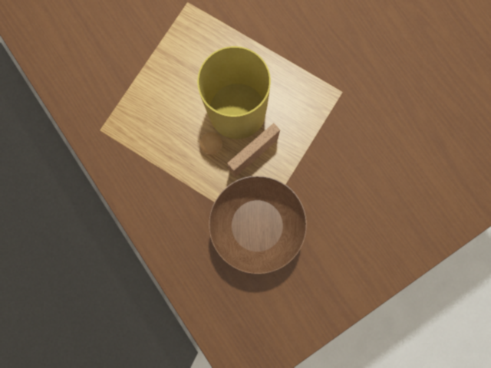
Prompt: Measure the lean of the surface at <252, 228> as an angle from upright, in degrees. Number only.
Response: 90

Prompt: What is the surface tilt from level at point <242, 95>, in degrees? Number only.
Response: 0

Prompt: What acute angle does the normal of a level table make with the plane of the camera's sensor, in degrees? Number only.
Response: 82

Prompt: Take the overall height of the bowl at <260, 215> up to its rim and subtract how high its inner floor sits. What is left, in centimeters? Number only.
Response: 7.3

